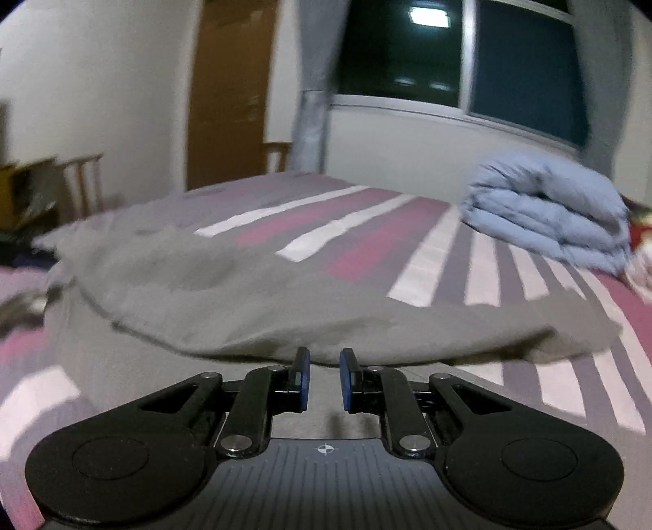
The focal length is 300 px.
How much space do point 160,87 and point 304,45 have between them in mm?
1240

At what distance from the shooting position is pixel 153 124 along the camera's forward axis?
1851 mm

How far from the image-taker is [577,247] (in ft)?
2.004

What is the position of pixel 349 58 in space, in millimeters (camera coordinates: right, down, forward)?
(136, -1379, 1510)

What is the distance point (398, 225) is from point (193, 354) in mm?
552

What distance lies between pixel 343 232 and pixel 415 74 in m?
1.467

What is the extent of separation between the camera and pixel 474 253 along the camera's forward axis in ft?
1.798

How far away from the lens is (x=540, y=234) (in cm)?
64.7

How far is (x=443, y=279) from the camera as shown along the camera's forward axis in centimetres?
41.9

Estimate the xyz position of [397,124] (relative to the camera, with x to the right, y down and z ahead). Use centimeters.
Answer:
(39.9, -88.7, 152.7)

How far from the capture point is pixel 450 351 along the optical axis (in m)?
0.222

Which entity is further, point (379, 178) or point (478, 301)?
point (379, 178)

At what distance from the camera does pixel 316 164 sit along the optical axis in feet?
5.600

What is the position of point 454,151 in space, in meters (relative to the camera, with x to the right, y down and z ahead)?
(0.697, -0.717, 1.457)

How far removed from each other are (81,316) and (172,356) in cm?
13.7

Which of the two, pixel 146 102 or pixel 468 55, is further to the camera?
pixel 146 102

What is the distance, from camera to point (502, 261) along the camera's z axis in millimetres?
532

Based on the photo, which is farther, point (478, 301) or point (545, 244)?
point (545, 244)

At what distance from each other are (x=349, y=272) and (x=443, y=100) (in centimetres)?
155.1

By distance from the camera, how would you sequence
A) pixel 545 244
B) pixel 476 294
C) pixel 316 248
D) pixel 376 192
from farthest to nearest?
1. pixel 376 192
2. pixel 545 244
3. pixel 316 248
4. pixel 476 294

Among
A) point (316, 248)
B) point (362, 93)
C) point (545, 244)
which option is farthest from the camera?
point (362, 93)

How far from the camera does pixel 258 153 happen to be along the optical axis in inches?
72.61

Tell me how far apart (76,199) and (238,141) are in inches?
46.28
